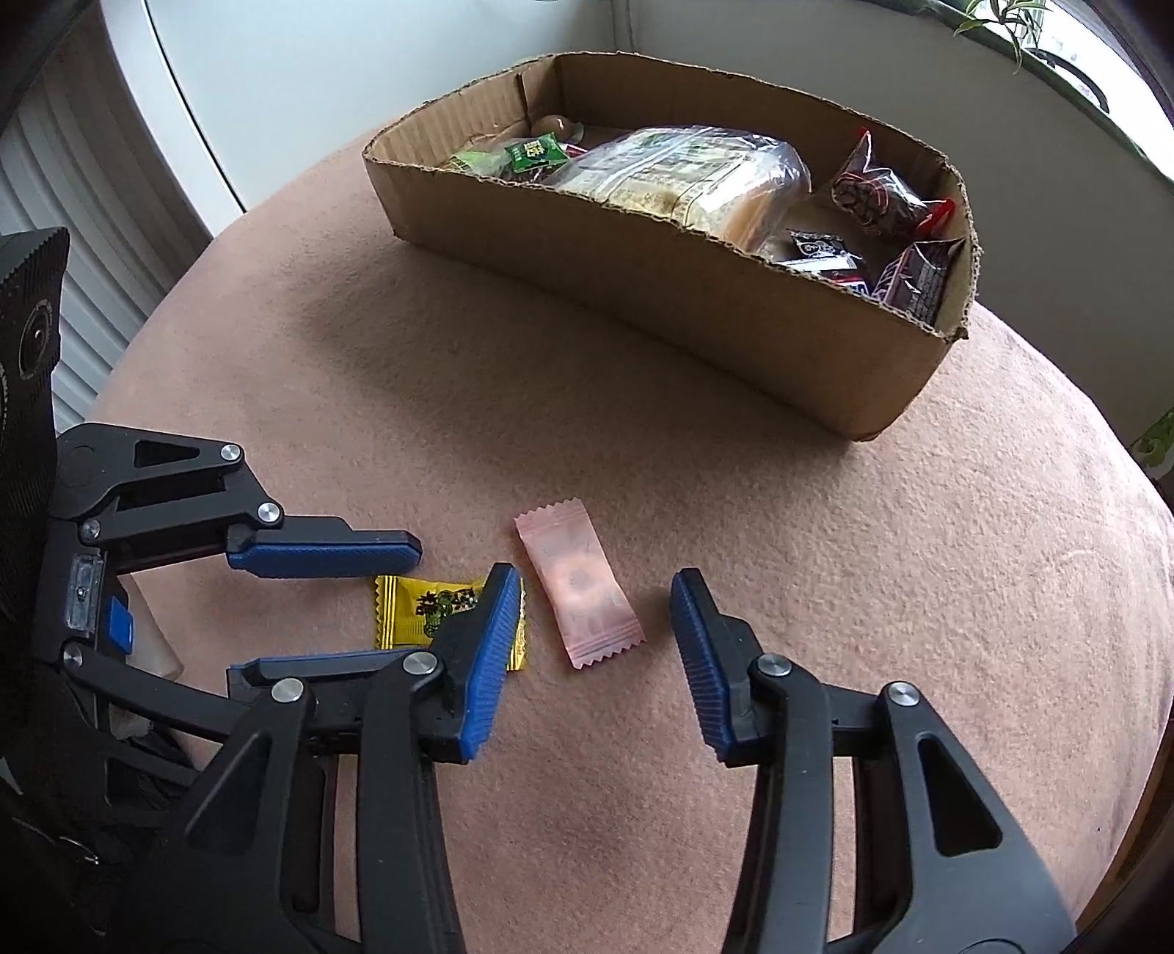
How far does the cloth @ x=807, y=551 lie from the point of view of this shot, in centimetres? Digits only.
12.9
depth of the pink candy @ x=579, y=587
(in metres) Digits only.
0.125
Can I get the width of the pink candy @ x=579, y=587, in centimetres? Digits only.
2.0
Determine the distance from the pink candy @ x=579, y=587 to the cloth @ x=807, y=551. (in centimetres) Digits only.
7.2
